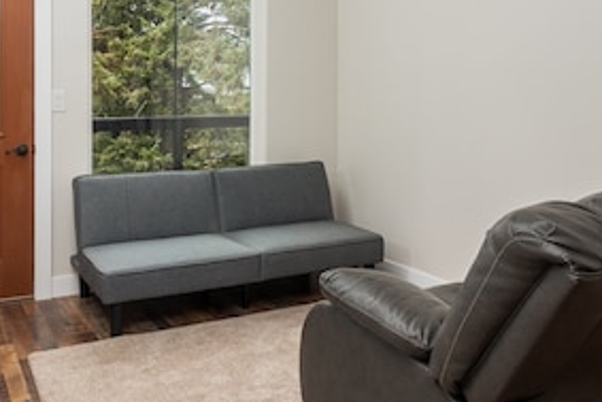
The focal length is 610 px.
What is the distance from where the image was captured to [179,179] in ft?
12.3

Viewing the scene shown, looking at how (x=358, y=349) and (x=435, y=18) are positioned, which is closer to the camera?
(x=358, y=349)

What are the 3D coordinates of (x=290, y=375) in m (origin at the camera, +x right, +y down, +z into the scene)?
(-0.06, 0.73, 2.80)

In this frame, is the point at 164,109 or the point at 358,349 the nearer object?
the point at 358,349

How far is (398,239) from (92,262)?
194 centimetres

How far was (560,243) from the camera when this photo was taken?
1297 millimetres

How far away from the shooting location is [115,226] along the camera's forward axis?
3475 mm

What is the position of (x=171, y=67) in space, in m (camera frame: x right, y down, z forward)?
(-0.88, -0.90, 3.97)

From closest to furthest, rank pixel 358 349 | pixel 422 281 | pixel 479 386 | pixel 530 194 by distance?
pixel 479 386 → pixel 358 349 → pixel 530 194 → pixel 422 281

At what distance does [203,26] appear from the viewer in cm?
405

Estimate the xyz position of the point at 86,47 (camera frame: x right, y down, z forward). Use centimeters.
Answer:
(-129, -91, 347)

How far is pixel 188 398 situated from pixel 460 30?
239 cm

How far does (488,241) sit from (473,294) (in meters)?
0.14

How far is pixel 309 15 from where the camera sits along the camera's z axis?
4.29 meters

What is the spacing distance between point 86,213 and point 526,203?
2336mm

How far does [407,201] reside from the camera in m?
4.00

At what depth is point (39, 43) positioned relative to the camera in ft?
10.9

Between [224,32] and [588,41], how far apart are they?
7.46ft

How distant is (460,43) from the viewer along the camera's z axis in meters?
3.49

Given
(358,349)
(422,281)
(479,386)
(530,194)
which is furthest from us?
(422,281)

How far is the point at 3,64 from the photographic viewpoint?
326 cm

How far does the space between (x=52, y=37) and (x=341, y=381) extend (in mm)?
2556

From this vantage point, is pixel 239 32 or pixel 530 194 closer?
pixel 530 194
